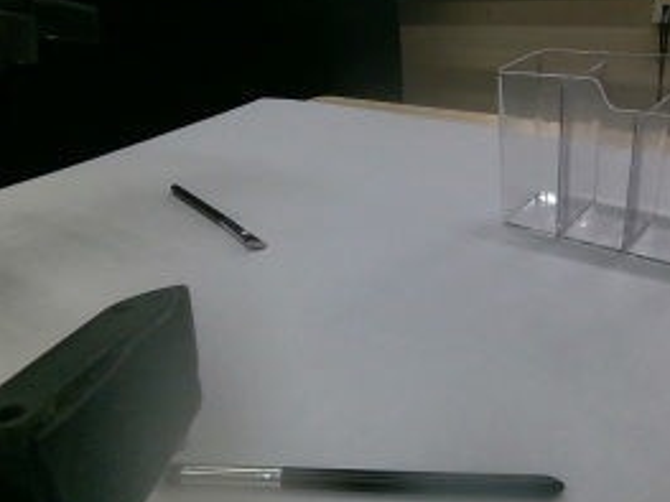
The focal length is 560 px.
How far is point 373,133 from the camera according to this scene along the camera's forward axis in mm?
567

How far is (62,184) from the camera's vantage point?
56.8 centimetres

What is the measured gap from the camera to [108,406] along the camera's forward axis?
0.07 metres

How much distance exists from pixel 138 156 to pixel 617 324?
511 mm

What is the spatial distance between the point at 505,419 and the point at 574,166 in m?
0.16

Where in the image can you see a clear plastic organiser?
(620, 154)

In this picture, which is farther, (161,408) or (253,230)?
(253,230)

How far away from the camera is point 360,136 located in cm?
56.7

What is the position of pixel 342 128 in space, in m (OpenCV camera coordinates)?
(0.010, -0.130, 0.600)

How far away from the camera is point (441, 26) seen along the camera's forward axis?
1.74 m

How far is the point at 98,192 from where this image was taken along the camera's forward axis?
0.54 meters

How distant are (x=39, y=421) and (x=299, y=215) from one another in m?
0.37

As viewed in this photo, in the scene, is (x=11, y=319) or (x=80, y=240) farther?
(x=80, y=240)

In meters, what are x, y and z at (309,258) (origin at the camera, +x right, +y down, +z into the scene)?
(-0.015, 0.005, 0.362)

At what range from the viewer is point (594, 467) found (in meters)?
0.19

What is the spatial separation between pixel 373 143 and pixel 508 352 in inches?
13.00

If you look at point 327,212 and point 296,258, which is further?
point 327,212

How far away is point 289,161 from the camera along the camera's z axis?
52.8cm
